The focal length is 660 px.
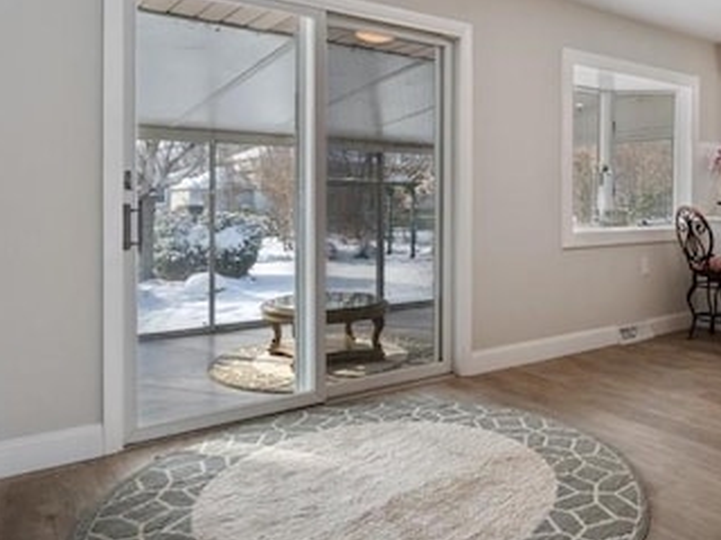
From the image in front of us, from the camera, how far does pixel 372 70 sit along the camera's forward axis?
378 centimetres

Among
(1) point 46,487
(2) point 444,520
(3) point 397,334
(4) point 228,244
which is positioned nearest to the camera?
(2) point 444,520

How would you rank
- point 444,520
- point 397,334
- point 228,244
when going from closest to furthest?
point 444,520 < point 228,244 < point 397,334

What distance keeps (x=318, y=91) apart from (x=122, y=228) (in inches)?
46.2

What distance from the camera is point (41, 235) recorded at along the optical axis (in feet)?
9.80

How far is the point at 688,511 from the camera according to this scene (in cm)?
223

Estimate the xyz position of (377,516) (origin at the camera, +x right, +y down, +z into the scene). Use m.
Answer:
(0.08, 0.83, 2.37)

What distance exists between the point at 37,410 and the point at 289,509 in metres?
1.22

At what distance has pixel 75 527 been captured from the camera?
2524 mm

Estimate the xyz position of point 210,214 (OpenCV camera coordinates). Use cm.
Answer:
(-69, -28, 339)

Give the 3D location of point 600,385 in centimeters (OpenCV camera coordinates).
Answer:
(142, 69, 378)

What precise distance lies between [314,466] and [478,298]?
172 centimetres

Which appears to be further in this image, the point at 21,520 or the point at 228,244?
the point at 228,244

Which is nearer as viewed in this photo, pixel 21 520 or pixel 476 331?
pixel 21 520

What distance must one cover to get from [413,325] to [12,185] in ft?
7.22

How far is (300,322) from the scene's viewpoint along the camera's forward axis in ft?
12.1

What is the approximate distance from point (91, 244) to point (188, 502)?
118 cm

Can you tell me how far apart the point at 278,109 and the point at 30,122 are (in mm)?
1089

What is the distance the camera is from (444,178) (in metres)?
4.06

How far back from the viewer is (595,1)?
4339 millimetres

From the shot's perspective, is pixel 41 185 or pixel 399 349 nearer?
pixel 41 185

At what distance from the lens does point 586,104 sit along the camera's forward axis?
15.7ft

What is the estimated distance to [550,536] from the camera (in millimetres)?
2132
